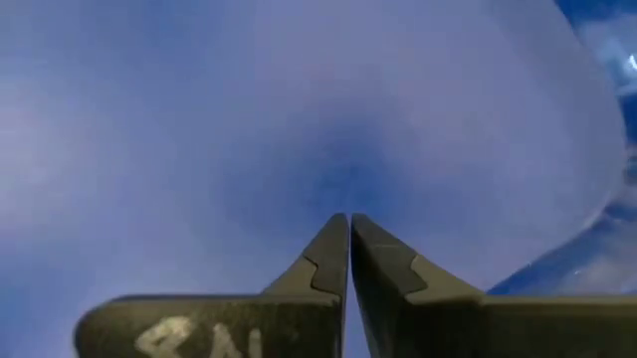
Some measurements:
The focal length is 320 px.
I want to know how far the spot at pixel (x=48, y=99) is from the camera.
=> 137 millimeters
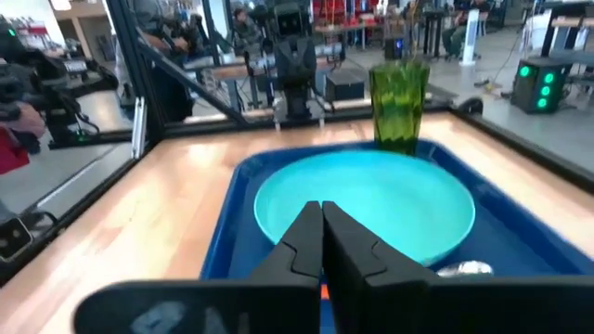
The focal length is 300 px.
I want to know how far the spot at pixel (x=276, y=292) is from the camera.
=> 34 millimeters
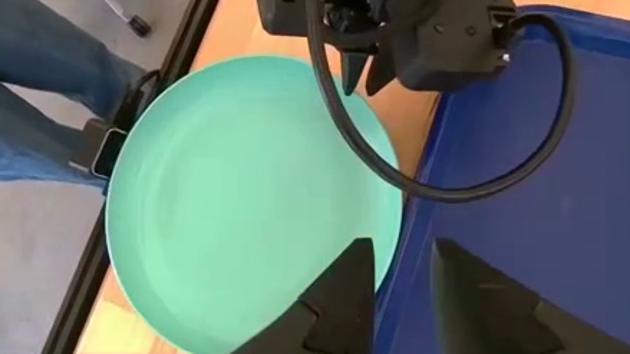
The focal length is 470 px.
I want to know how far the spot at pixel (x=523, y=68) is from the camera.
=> 372 millimeters
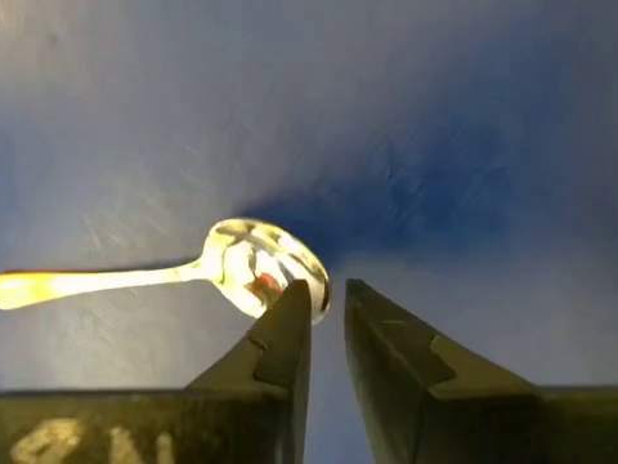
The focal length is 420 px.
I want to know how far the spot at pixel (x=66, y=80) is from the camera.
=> 124 millimeters
